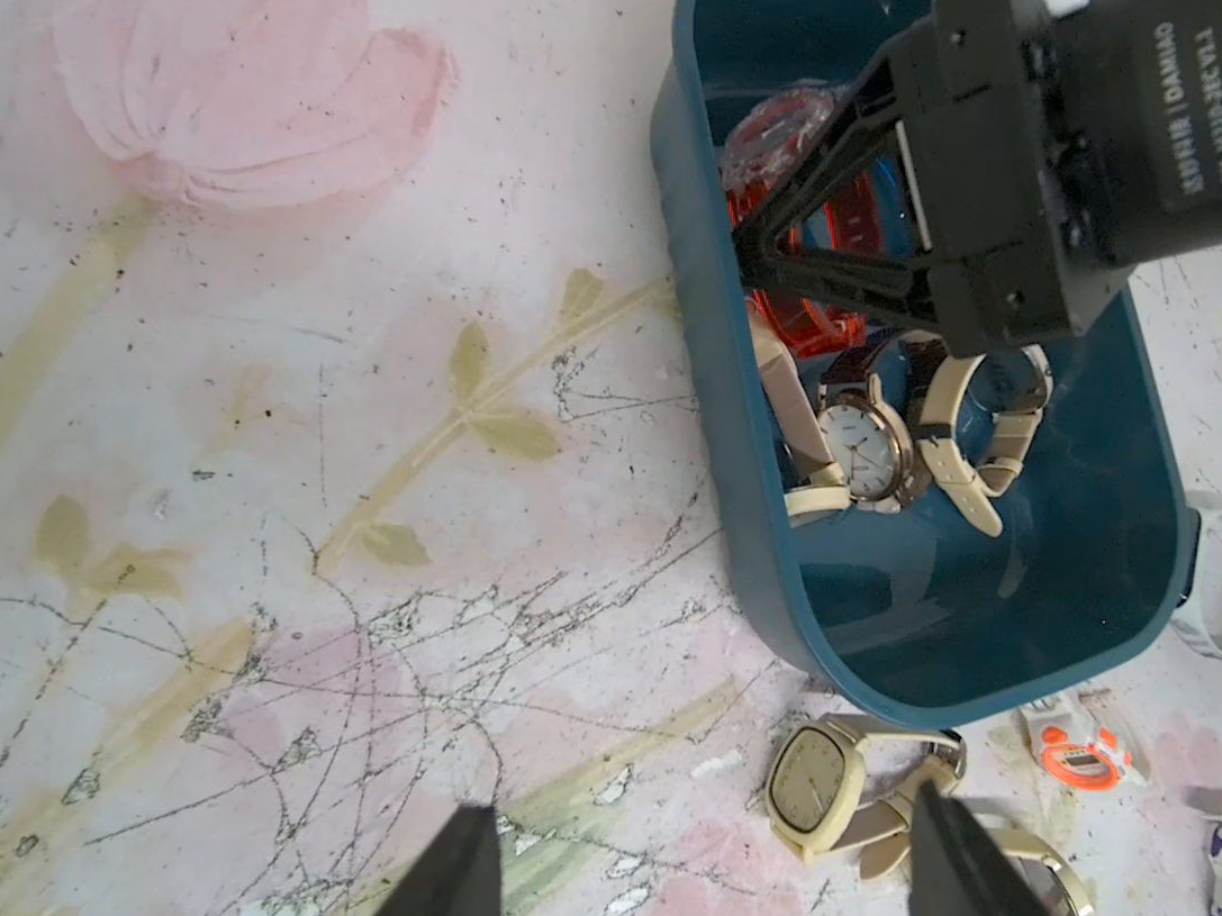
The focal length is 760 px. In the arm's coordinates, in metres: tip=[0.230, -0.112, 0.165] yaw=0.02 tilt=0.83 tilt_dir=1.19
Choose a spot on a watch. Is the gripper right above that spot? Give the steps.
Watch: pixel (967, 481)
Going straight down, the gripper lands at: (516, 731)
Gap right in the picture ≈ 0.151 m
Gap up in the picture ≈ 0.078 m
Picture right, in the arm's axes = (cos(yaw), sin(yaw)) = (cos(0.02), sin(0.02)) = (1.000, 0.020)
Picture up, in the arm's axes = (-sin(yaw), cos(yaw)) = (-0.020, 1.000)
Move = gap right · picture right + gap up · picture up = 0.151 · (1.000, 0.020) + 0.078 · (-0.020, 1.000) = (0.149, 0.081) m
New position = tip + move = (0.230, -0.112) + (0.149, 0.081) = (0.379, -0.031) m
Distance to move = √(0.149² + 0.081²) = 0.170 m
Lined up (within 0.02 m)? 0.170 ≥ 0.02, so no
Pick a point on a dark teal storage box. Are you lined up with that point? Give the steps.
Dark teal storage box: pixel (944, 622)
Going straight down, the gripper lands at: (516, 731)
Gap right in the picture ≈ 0.156 m
Gap up in the picture ≈ 0.032 m
Picture right, in the arm's axes = (cos(yaw), sin(yaw)) = (cos(0.02), sin(0.02)) = (1.000, 0.020)
Picture up, in the arm's axes = (-sin(yaw), cos(yaw)) = (-0.020, 1.000)
Move = gap right · picture right + gap up · picture up = 0.156 · (1.000, 0.020) + 0.032 · (-0.020, 1.000) = (0.155, 0.035) m
New position = tip + move = (0.230, -0.112) + (0.155, 0.035) = (0.385, -0.077) m
Distance to move = √(0.155² + 0.035²) = 0.159 m
Lined up (within 0.02 m)? 0.159 ≥ 0.02, so no
